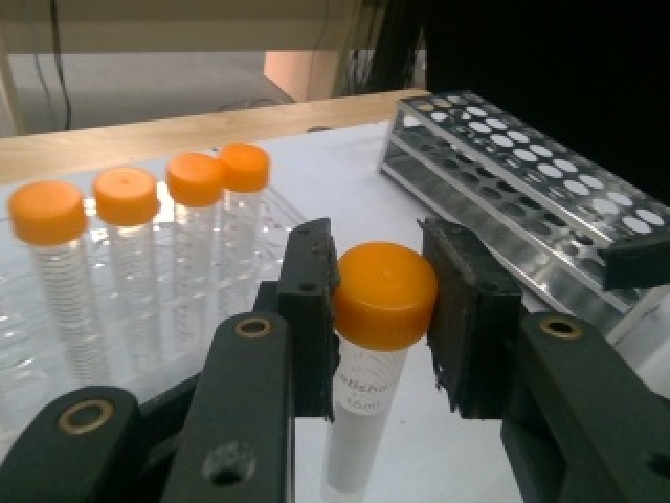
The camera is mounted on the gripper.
1. If a visual-servo error is the smooth matt orange cap at column 126, row 193's pixel position minus the orange screw cap at column 243, row 156's, does the x part of that error point left or right?
left
2. Reading across the image the way English is read, which one comes later, the orange screw cap at column 243, row 156 or the smooth matt orange cap at column 126, row 193?
the orange screw cap
